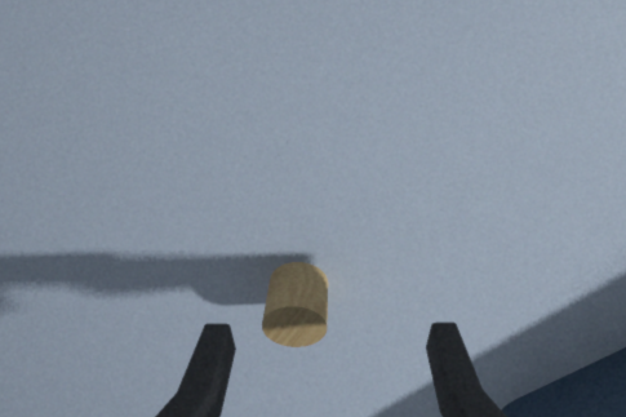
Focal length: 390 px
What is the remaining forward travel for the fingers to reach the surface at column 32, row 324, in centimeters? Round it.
4 cm.
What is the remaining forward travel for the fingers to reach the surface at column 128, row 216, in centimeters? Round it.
4 cm.
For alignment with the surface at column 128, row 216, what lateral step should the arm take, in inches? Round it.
3 in left.
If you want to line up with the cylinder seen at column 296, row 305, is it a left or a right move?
Left.
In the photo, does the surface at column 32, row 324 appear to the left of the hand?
Yes.
